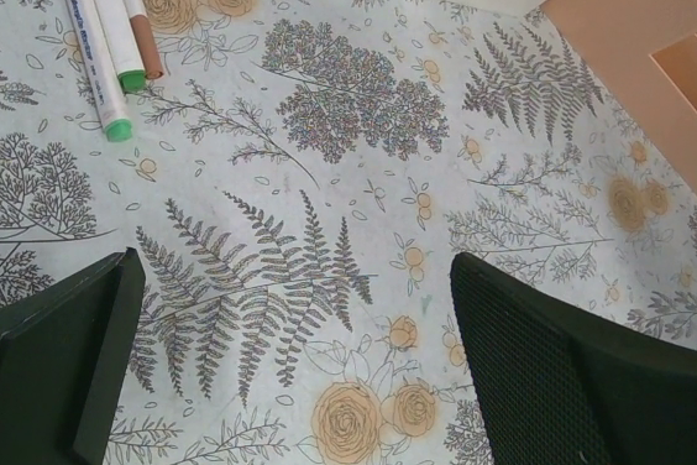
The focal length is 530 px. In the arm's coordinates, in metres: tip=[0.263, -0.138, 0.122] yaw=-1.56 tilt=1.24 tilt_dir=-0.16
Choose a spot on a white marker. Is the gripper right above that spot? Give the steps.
White marker: pixel (100, 73)
Where the gripper would land: (191, 303)
Gap right in the picture ≈ -0.053 m
Gap up in the picture ≈ 0.101 m
Picture right, in the arm's axes = (cos(yaw), sin(yaw)) = (cos(-1.56), sin(-1.56)) = (0.011, -1.000)
Picture up, in the arm's axes = (-sin(yaw), cos(yaw)) = (1.000, 0.011)
Move = gap right × picture right + gap up × picture up = -0.053 × (0.011, -1.000) + 0.101 × (1.000, 0.011) = (0.100, 0.054) m
Goal = tip + move = (0.263, -0.138) + (0.100, 0.054) = (0.363, -0.084) m
Distance to move = √(0.100² + 0.054²) = 0.114 m
Lined up (within 0.02 m)? 0.114 ≥ 0.02, so no
